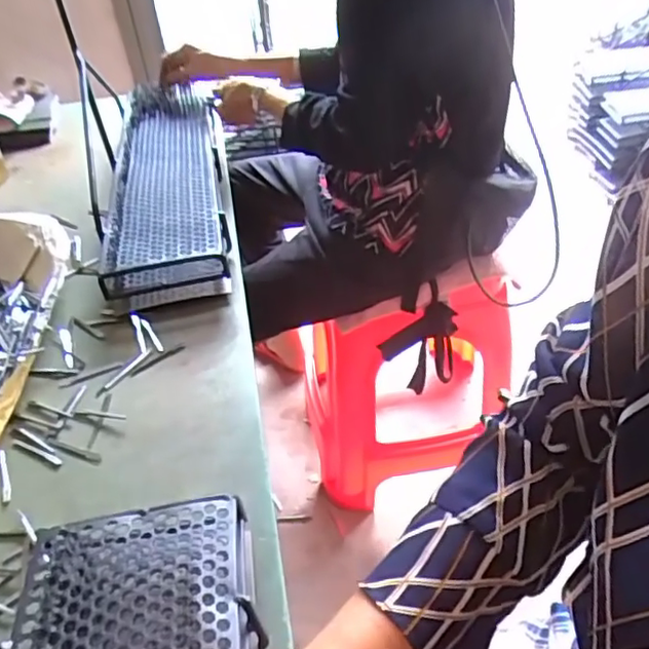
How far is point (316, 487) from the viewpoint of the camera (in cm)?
128.9

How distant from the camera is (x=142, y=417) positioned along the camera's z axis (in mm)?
627

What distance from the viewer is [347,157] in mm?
897

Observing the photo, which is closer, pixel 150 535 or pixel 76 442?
pixel 150 535

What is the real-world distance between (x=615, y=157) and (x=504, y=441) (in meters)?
2.147

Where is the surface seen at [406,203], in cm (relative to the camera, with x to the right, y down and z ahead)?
(11.4, -16.8, 86.8)

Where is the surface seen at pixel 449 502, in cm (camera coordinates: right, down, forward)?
(7.1, 10.1, 35.5)

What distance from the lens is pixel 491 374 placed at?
3.666ft

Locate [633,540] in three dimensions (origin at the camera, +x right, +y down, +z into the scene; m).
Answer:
(0.138, 0.097, 0.279)

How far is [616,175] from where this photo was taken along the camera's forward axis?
2130 mm

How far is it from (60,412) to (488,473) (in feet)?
1.536

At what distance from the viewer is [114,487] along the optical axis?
572 millimetres

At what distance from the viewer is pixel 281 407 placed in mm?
1461

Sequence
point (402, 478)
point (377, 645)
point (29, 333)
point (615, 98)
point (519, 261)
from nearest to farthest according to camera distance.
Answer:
1. point (377, 645)
2. point (29, 333)
3. point (519, 261)
4. point (402, 478)
5. point (615, 98)

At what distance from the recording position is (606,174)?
222.5 cm

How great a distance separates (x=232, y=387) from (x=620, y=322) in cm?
44.6

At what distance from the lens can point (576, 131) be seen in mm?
2359

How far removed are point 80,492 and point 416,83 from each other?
596 mm

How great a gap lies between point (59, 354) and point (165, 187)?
306 millimetres

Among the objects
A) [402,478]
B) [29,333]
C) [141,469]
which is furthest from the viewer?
[402,478]

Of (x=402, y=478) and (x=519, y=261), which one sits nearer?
(x=519, y=261)

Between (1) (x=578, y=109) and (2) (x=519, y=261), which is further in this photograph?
(1) (x=578, y=109)
